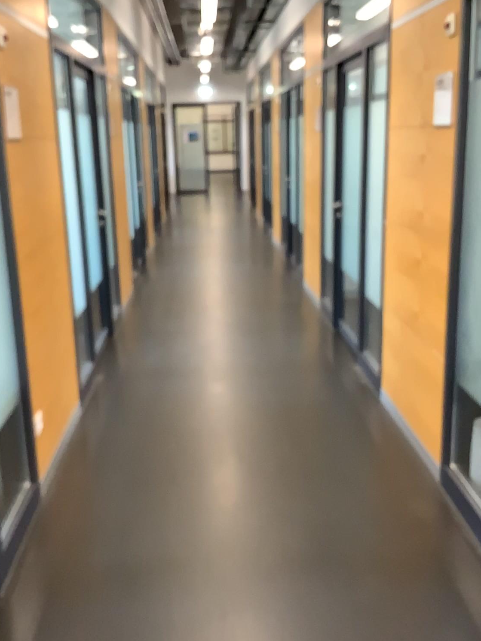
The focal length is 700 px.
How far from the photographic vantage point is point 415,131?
331cm

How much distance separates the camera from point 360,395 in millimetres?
4280

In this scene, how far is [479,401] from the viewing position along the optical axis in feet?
9.02

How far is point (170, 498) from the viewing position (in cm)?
312

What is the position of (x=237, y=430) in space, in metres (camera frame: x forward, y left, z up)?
(3.80, 0.01, -0.60)

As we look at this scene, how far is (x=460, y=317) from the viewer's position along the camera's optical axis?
3.00 metres

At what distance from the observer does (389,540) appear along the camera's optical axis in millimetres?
2786

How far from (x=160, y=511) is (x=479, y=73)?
8.08ft

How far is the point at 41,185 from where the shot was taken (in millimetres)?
3334

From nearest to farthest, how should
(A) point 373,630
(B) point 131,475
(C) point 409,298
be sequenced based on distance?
(A) point 373,630
(B) point 131,475
(C) point 409,298

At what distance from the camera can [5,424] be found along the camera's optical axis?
107 inches

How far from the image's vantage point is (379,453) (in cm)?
352

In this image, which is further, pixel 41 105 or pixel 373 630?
pixel 41 105

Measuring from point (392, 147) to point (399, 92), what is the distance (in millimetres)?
294

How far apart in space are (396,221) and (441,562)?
182 cm

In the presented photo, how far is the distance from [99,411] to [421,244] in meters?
2.08

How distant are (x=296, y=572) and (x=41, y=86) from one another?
253 cm

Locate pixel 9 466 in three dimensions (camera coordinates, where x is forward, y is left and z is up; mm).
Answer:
(2714, 897, -565)

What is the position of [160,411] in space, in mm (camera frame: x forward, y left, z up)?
(4087, 466, -530)

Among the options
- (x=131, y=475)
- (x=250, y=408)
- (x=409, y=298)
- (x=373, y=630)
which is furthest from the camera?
(x=250, y=408)

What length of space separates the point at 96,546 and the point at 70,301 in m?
1.63
